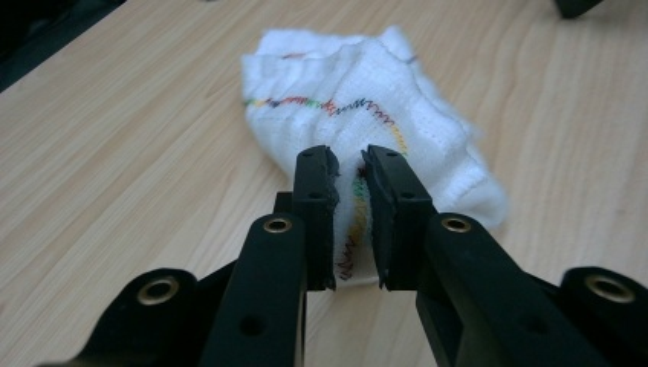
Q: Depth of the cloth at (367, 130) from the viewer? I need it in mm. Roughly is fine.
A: ~114 mm.
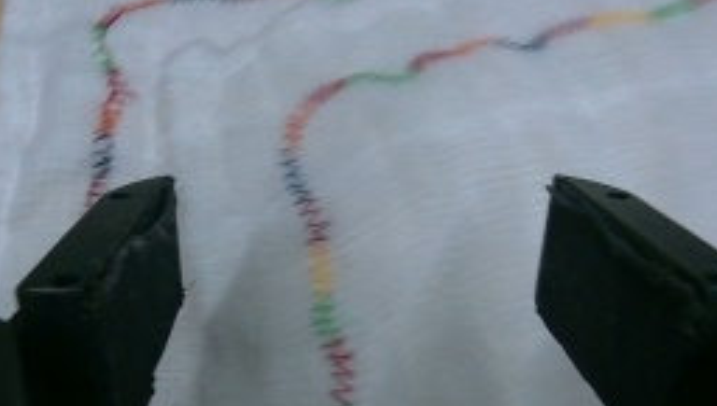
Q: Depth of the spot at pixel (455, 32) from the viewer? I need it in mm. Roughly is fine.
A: ~168 mm.
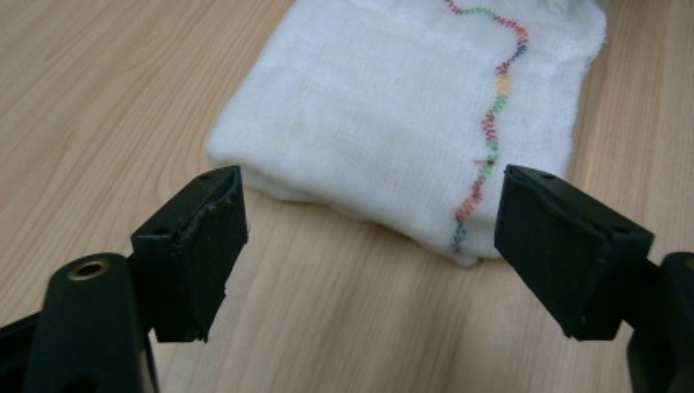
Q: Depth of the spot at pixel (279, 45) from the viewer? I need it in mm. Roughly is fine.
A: ~163 mm.
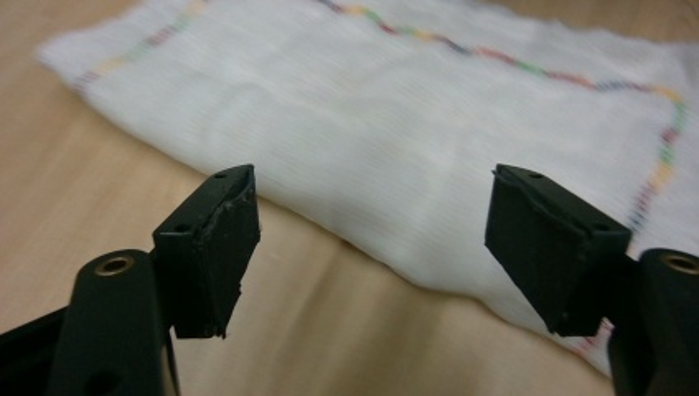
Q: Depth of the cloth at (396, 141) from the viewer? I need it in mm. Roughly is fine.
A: ~159 mm.
